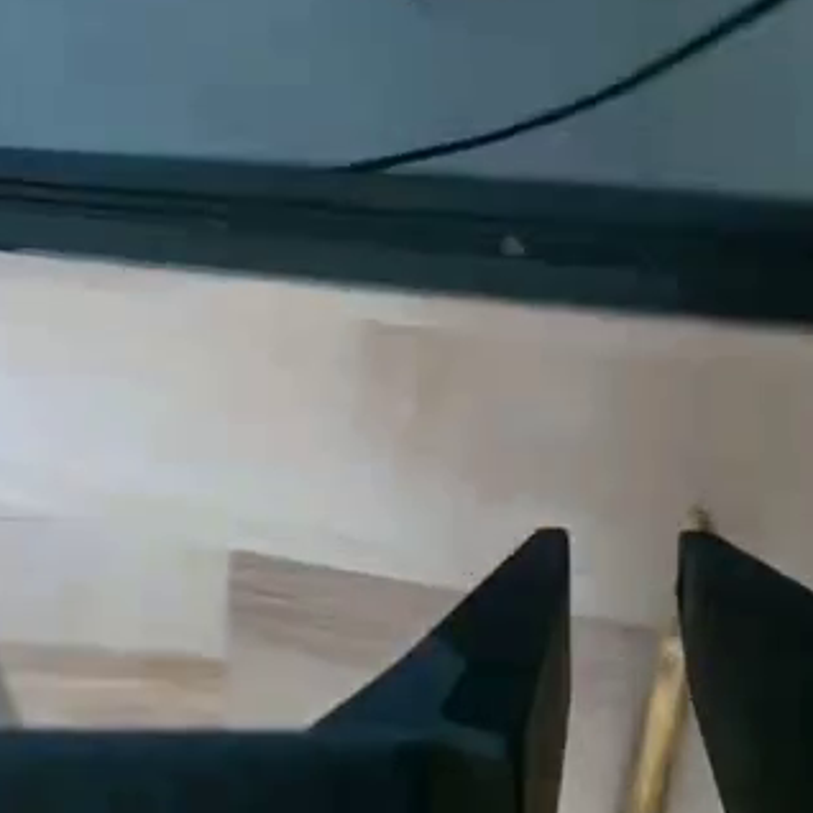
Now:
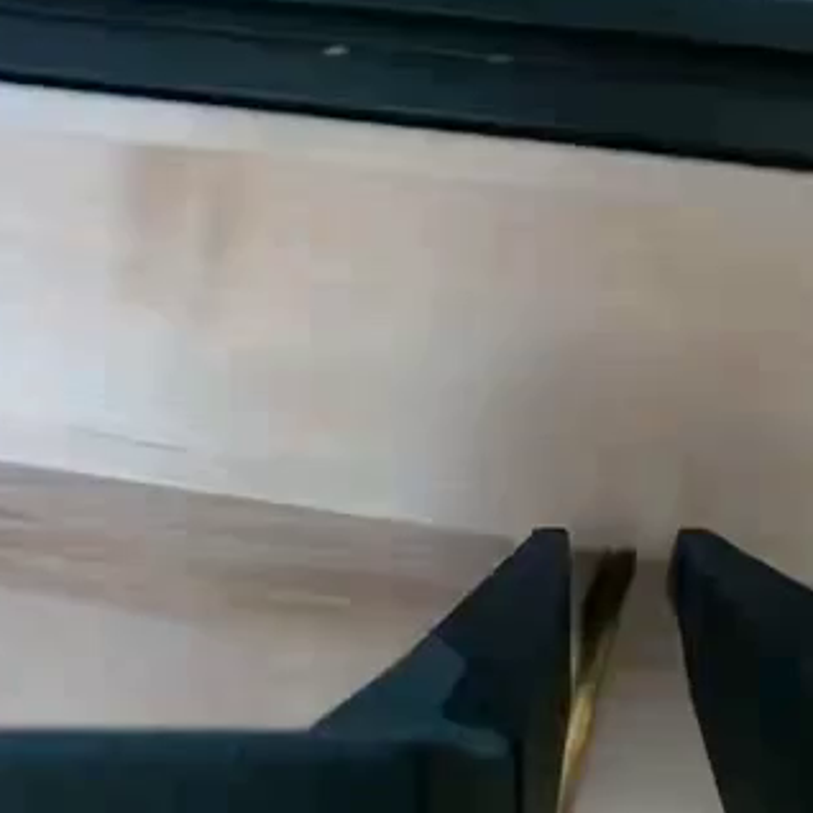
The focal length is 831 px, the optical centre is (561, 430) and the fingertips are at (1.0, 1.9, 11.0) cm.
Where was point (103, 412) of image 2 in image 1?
[348, 524]
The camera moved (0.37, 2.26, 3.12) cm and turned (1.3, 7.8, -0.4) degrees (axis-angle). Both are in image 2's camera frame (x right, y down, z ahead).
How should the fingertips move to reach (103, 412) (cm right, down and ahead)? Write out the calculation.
In image 1: (348, 524)
Lens distortion: small
Corrected for the turn = (348, 524) rotated by (-1.3, -7.8, 0.4) degrees = (221, 546)
Shift in y = 546 - 412 = 134 px
Pixels from centre = 546 - 430 = 116 px
Depth = (focal length · move down - pixels from centre · move ahead) / shift = (831 · 2.26 - 116 · 3.12) / 134 = (1878.06 - 361.92) / 134 = 1516.14 / 134 = 11.3 cm
Right of the camera = (x - centre x) · depth / focal length = (103 - 561) · 11.3 / 831 = -6.2 cm
Down from the camera = (y - centre y) · depth / focal length = (412 - 430) · 11.3 / 831 = -0.2 cm
Offset = (right, down, depth) - fingertips = (-6.2, -0.2, 11.3) - (1.0, 1.9, 11.0) = (-7.2, -2.1, 0.3) cm
Between the fingers? no
